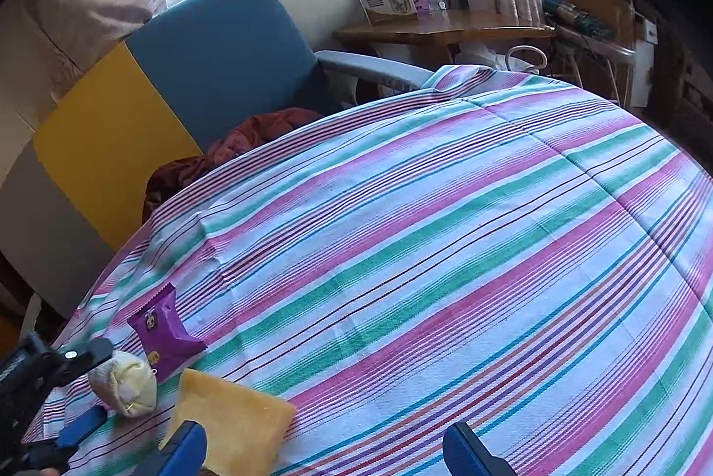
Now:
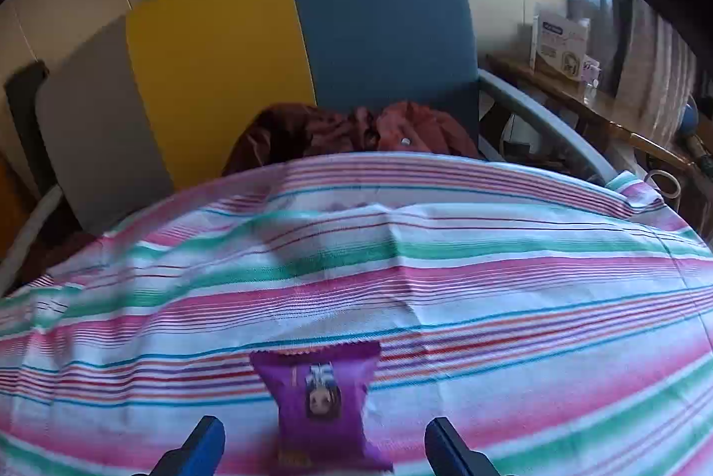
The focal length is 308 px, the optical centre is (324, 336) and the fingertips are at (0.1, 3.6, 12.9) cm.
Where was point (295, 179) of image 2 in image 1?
[158, 221]
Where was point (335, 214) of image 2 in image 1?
[176, 229]
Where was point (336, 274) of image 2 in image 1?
[180, 262]
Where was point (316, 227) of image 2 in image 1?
[166, 242]
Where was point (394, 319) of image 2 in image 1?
[209, 269]
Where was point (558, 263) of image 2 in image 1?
[322, 177]
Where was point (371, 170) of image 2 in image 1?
[198, 191]
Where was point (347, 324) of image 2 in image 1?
[186, 285]
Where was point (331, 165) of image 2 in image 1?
[174, 202]
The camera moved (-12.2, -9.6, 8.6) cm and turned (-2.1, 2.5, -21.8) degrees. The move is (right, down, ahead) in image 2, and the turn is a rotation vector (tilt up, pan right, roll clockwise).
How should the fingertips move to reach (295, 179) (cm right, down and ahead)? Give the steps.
In image 1: (158, 221)
Lens distortion: too large to triangulate
Depth by eye: about 21.2 cm
Right of the camera: about -2.2 cm
Down from the camera: about -11.9 cm
From the fingertips = (right, down, depth) - fingertips = (-2.2, -11.9, 21.2) - (0.1, 3.6, 12.9) = (-2.3, -15.5, 8.3) cm
Between the fingers? no
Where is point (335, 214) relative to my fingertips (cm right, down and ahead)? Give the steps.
In image 1: (176, 229)
Lens distortion: too large to triangulate
Depth by eye: about 19.2 cm
Right of the camera: about 0.7 cm
Down from the camera: about -8.0 cm
From the fingertips = (right, down, depth) - fingertips = (0.7, -8.0, 19.2) - (0.1, 3.6, 12.9) = (0.6, -11.6, 6.3) cm
Between the fingers? no
